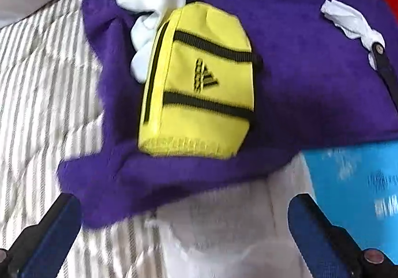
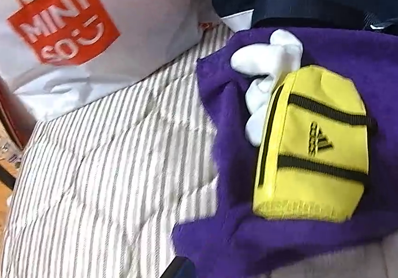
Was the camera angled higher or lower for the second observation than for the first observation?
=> higher
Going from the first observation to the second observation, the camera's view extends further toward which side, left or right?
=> left
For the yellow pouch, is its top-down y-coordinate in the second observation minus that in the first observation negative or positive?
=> positive
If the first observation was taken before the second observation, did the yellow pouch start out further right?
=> no
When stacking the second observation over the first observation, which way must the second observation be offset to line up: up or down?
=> up
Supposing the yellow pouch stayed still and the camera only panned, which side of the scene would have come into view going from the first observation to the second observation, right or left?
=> left
